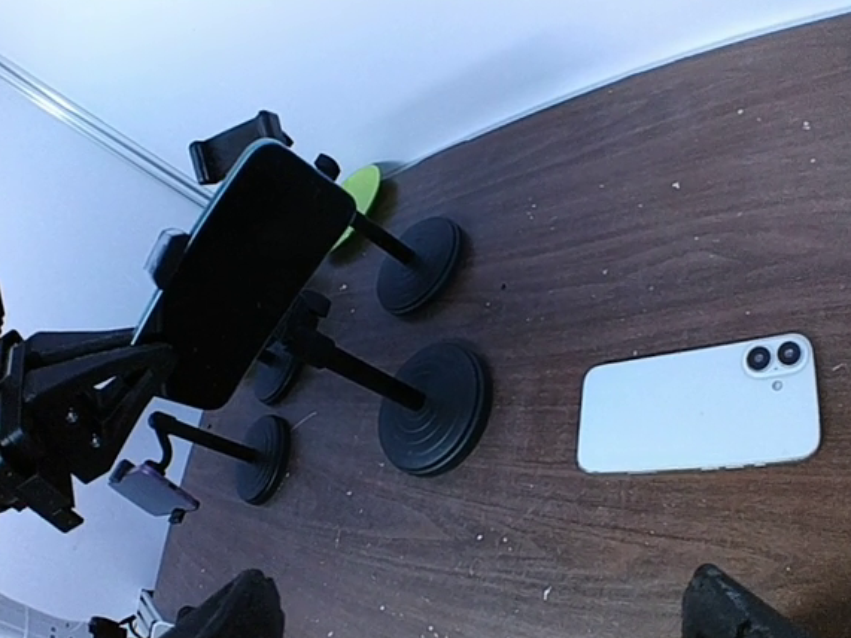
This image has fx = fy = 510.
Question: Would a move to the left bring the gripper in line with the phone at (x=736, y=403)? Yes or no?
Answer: no

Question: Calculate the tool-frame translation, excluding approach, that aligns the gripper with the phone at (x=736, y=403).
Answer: Move the gripper 143 mm right and 48 mm down.

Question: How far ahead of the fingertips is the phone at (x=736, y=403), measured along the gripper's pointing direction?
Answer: 150 mm or so.

